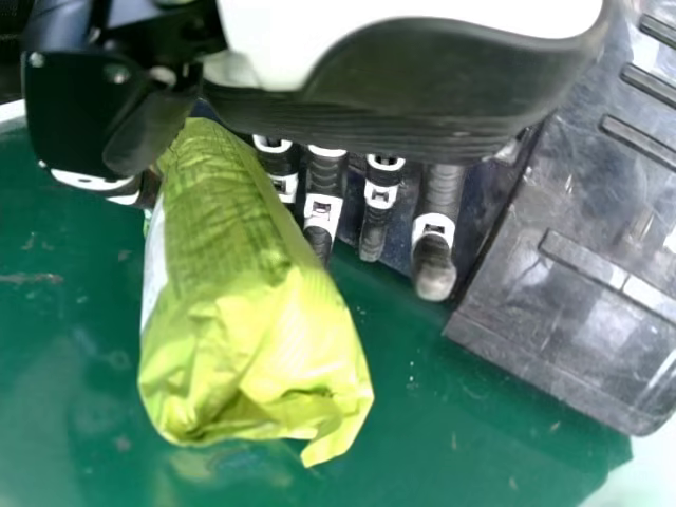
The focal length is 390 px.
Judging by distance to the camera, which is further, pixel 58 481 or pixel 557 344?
pixel 557 344

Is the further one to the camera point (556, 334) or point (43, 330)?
point (556, 334)

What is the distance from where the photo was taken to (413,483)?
0.107 metres

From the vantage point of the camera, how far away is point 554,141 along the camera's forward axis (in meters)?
0.120

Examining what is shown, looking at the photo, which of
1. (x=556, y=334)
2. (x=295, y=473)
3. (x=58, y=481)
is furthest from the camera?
(x=556, y=334)

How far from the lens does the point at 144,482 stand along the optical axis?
0.249ft

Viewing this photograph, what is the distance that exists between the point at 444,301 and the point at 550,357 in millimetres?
70

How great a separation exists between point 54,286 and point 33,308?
0.013 metres

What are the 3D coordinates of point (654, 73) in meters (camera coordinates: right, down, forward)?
(0.093, -0.057, 0.100)

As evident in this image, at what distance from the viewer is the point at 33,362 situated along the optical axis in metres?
0.087

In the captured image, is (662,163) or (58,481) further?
(662,163)

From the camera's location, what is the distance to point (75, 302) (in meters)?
0.113

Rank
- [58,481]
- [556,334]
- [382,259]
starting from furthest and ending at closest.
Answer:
[382,259] → [556,334] → [58,481]

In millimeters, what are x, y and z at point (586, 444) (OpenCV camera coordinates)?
(94, 84, 141)

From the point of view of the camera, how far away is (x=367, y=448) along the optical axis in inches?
4.43

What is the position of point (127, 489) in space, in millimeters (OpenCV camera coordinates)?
(-57, 57, 72)

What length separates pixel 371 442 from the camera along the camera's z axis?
0.377 ft

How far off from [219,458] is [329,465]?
0.101 feet

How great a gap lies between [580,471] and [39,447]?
0.180 metres

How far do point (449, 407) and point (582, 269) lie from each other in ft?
0.229

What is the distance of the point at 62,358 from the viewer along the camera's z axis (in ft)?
0.306

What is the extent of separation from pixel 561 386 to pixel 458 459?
5.1 centimetres

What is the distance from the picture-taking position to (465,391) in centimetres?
15.0
